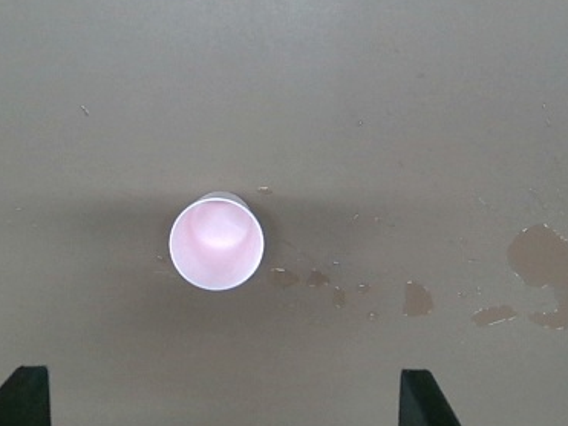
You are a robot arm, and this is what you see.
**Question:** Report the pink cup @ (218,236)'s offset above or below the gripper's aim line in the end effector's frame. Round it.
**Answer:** Down 5 cm

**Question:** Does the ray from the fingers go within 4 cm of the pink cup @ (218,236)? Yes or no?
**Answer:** No

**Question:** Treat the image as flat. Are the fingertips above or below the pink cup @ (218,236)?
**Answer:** Below

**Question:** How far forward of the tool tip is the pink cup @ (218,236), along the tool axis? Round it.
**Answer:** ~39 cm

